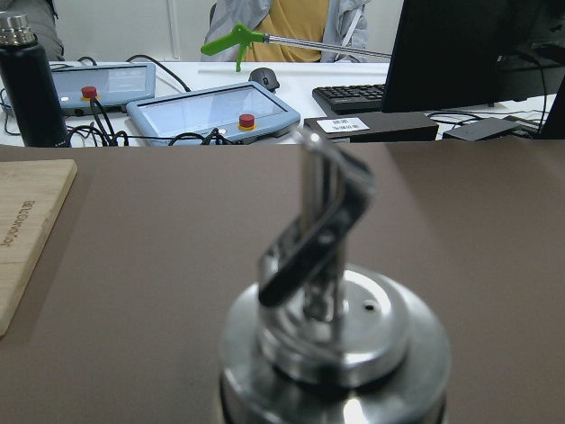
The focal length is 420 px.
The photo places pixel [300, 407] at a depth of 5.6 inches.
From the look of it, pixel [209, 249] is 15.6 inches from the camera.
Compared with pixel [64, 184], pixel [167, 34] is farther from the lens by 69.7 inches.
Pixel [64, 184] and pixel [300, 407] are 15.7 inches apart.
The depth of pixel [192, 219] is 17.1 inches.
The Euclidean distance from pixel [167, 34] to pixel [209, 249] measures 84.2 inches.
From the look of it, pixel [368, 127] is 27.9 inches from the camera.
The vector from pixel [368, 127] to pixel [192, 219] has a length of 15.6 inches.
